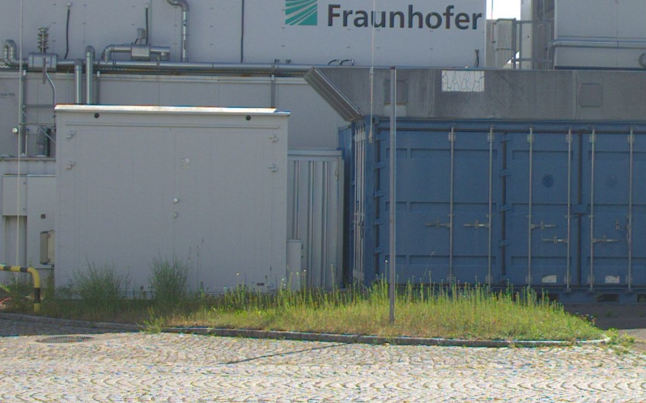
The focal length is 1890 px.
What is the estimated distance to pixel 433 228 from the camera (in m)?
26.2

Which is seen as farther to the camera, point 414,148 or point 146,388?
point 414,148

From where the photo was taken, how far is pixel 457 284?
26165 mm

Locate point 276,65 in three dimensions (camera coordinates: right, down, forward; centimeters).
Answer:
(-78, -228, 3172)

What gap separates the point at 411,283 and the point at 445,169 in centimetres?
403

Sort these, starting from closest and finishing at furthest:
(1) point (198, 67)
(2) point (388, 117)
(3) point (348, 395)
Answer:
1. (3) point (348, 395)
2. (2) point (388, 117)
3. (1) point (198, 67)

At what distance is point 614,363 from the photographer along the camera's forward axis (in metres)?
19.2

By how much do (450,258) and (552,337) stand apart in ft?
17.7

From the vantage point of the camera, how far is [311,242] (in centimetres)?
2544

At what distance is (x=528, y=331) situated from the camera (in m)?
21.1

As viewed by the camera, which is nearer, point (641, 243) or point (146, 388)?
point (146, 388)

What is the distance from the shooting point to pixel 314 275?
25.5m

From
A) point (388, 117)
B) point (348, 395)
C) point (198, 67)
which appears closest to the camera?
point (348, 395)

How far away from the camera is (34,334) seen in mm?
22535

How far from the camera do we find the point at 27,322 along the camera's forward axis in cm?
2363

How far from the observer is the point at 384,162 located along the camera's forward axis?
1026 inches

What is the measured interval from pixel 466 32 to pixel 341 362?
1406 centimetres

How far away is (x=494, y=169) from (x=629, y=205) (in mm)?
1975

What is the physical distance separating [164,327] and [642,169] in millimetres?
7607

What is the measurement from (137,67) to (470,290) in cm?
856

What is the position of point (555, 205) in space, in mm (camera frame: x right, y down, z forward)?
(3245, 53, 26290)

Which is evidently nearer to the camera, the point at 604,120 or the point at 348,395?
the point at 348,395

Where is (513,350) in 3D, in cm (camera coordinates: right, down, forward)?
(205, 160, 2033)
